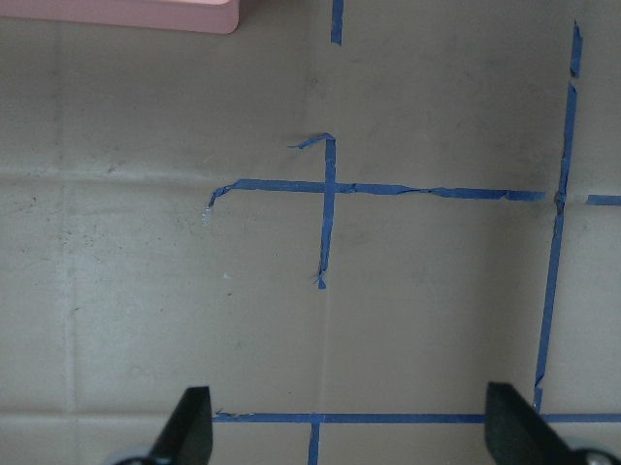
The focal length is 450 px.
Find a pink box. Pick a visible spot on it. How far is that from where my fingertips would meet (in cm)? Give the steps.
Where the fingertips would meet: pixel (345, 394), depth: about 16.0 cm
Pink box: pixel (216, 16), depth: about 35.3 cm
Ahead = object depth - fingertip depth = 35.3 - 16.0 = 19.3 cm
Right of the fingertips: about -8.7 cm
Down from the fingertips: about -22.7 cm
Distance = sqrt(ahead^2 + right^2 + down^2) = sqrt(19.3^2 + (-8.7)^2 + (-22.7)^2) = 31.0 cm
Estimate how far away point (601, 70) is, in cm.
44.6
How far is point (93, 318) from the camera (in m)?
0.444
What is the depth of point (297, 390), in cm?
46.9
